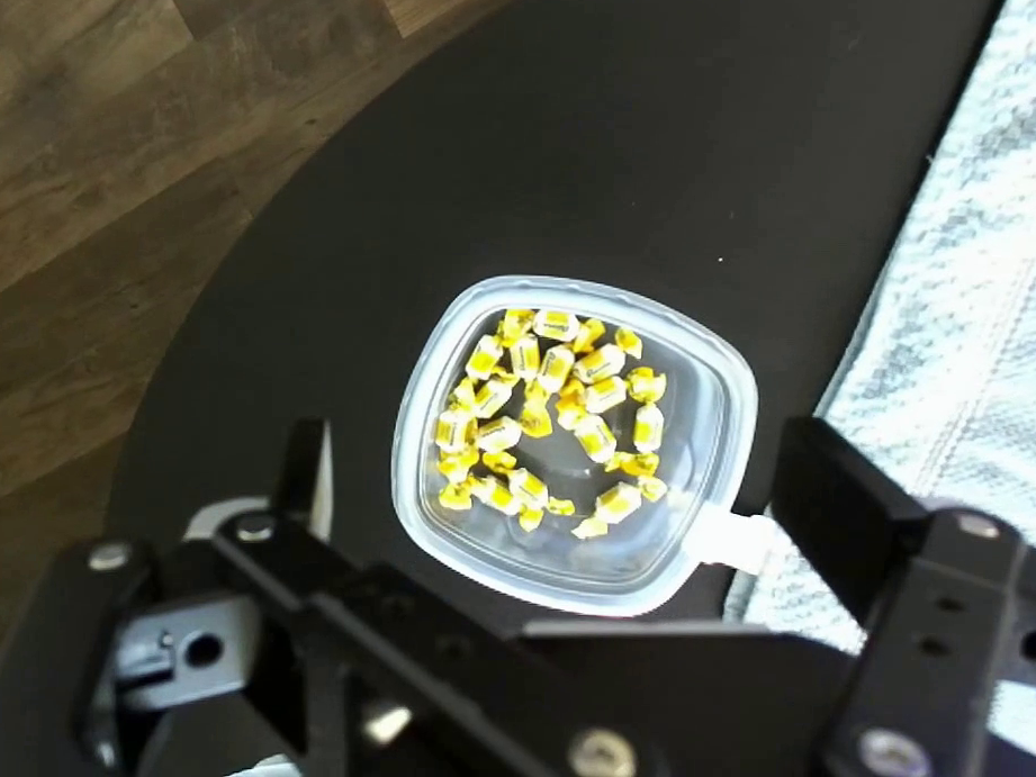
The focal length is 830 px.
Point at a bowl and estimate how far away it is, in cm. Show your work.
Position in the image: (413, 434)
Edge pixels: (406, 389), (735, 499)
Apparent size = sqrt((735 - 406)**2 + (499 - 389)**2) = 347 px
Physical size ~ 18.0 cm
Distance = focal length * physical size / apparent size = 830 * 18.0 / 347 = 43.1 cm
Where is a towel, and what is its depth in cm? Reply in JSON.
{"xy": [1006, 339], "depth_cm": 41.7}
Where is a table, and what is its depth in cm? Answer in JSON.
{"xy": [263, 339], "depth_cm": 50.1}
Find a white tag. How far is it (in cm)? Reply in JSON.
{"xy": [735, 540], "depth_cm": 46.9}
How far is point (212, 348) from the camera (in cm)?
50.9
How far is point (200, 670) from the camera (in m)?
0.12
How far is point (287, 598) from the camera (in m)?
0.10
